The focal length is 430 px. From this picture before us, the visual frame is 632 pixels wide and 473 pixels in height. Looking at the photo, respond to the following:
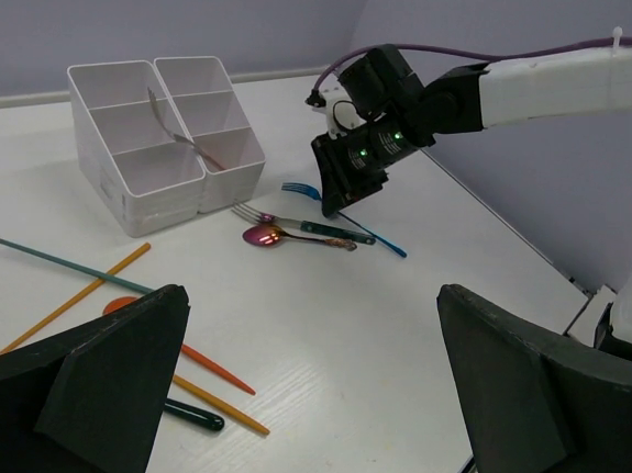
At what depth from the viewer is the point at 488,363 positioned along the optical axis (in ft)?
0.348

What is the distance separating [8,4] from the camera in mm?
540

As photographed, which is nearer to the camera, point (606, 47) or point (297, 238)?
point (606, 47)

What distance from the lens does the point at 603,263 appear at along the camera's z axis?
0.742 meters

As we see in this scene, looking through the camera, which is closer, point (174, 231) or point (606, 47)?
point (606, 47)

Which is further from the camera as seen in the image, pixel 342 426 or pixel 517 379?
pixel 342 426

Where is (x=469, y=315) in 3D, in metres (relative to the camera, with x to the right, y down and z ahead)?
(0.044, 0.022, 0.120)

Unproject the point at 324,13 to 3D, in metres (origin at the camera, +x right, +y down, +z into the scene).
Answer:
(0.018, -0.454, 0.879)

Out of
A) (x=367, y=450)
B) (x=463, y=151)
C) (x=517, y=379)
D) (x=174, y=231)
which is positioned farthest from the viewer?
(x=463, y=151)

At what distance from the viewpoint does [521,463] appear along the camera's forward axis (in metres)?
0.088

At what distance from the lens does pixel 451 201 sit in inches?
30.80

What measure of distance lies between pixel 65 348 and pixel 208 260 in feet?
1.433

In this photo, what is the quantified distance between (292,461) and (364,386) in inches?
4.55

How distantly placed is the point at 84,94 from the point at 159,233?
0.174m

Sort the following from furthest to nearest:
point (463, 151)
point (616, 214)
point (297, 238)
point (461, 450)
1. point (463, 151)
2. point (616, 214)
3. point (297, 238)
4. point (461, 450)

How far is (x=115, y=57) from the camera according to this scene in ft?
2.212

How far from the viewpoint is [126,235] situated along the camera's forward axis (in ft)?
1.656

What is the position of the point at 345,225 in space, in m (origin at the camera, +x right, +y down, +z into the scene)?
(0.044, -0.016, 0.641)

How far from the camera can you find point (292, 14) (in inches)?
32.71

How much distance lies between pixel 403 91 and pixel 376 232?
0.836 feet

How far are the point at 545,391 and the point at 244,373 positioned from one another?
39.7 centimetres

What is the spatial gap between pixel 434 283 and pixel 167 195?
383 millimetres

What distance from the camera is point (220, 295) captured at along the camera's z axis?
0.492 m
